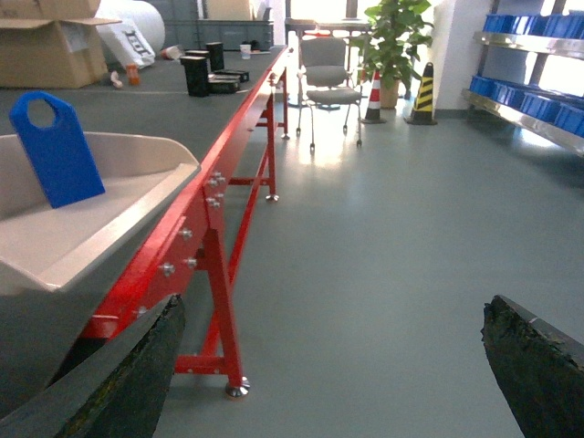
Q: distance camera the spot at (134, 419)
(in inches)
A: Around 3.0 in.
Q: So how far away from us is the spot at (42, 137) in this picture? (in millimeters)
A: Around 300 mm.
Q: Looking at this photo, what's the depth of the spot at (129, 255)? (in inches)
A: Around 19.5 in.
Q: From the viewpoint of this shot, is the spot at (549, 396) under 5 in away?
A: Yes.
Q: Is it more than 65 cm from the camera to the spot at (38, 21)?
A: Yes.
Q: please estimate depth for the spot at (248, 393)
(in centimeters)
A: Around 119.3 cm.
